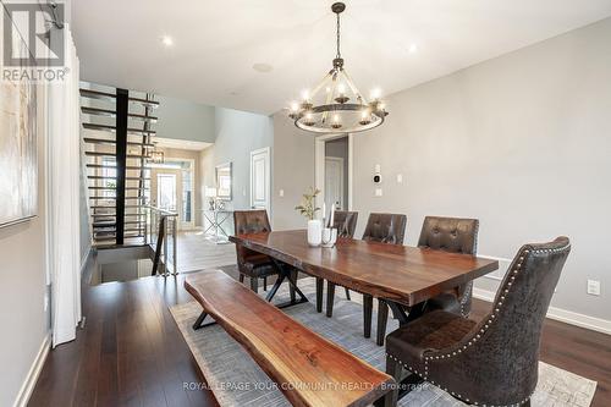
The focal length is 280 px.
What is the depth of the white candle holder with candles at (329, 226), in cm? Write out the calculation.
Edges: (331, 204), (331, 247)
Actual size ≈ 34.7 cm
Size in pixels = 247 - 204 = 43 px
Distance from the camera = focal length × actual size / size in pixels = 280 × 34.7 / 43 = 226.0 cm
